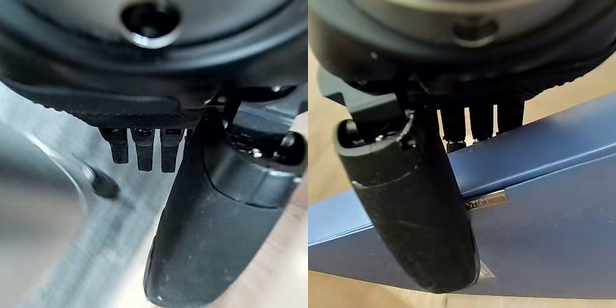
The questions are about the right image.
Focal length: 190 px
> State how much farther from the camera point (552, 287) is than point (550, 140). Give it in mm. Just the number.
74
> Depth of point (415, 263) from the viewer? Give it in mm. Just the number.
72
> camera distance: point (534, 136) less than point (449, 196)?
nope
